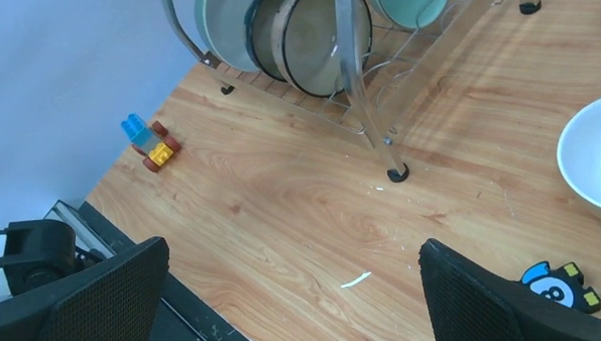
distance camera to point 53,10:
73 cm
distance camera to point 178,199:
64 cm
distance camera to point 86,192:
84 cm
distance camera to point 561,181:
38 cm
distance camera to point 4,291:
47 cm
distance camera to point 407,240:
42 cm
